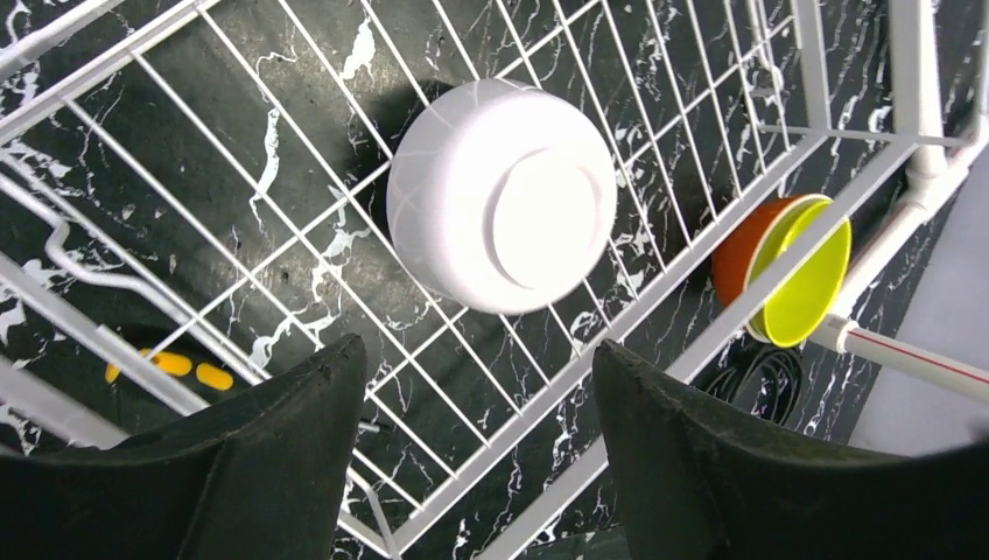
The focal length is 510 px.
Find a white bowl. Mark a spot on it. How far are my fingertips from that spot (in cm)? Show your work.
Where the fingertips would meet: at (477, 345), depth ≈ 14.9 cm
White bowl: at (504, 195), depth ≈ 19.7 cm
Ahead = object depth − fingertip depth = 19.7 − 14.9 = 4.8 cm
Right of the fingertips ≈ 1.0 cm
Down from the fingertips ≈ -5.3 cm
Total distance = √(ahead² + right² + down²) = √(4.8² + 1.0² + (-5.3)²) = 7.2 cm
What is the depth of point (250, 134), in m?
0.232
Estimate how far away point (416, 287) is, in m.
0.299
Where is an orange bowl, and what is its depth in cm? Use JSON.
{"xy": [746, 251], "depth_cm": 36.5}
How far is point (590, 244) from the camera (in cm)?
22.7
